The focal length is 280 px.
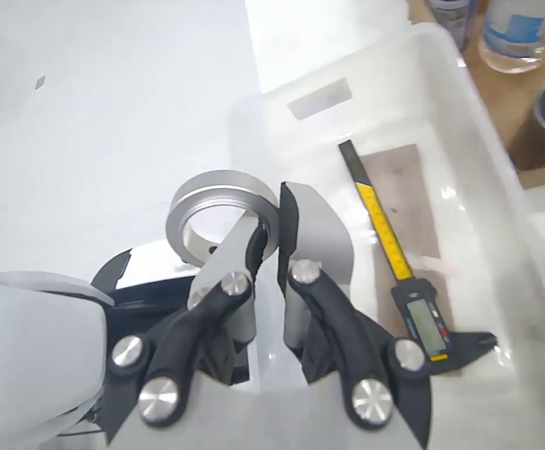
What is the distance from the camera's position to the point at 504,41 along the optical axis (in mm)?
224

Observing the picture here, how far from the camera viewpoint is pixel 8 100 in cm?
264.7

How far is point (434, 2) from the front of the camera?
0.236 m

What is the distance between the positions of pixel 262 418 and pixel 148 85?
2074 mm

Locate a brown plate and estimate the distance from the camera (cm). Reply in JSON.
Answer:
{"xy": [415, 176], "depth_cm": 27.6}

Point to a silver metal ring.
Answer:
(215, 200)

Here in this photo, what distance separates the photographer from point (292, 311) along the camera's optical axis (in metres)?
0.090

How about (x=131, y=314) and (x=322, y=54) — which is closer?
(x=322, y=54)

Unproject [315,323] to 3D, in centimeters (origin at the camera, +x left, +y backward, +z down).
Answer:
(-1.3, -8.6, 2.9)

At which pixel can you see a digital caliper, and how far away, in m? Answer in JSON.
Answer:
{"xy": [394, 257], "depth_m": 0.261}

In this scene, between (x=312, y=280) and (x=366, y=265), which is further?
(x=366, y=265)

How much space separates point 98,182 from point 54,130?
35.17 inches

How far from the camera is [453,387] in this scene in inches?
9.05

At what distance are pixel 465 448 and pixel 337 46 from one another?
0.434 m

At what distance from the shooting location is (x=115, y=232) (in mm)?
1531

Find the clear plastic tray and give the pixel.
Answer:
[471,162]

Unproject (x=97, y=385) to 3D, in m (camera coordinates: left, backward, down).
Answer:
(0.260, -0.415, 0.240)

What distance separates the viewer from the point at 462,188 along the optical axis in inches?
10.03

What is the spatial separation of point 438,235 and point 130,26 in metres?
2.637

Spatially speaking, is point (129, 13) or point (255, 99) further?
point (129, 13)

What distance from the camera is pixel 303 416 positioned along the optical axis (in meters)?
0.060
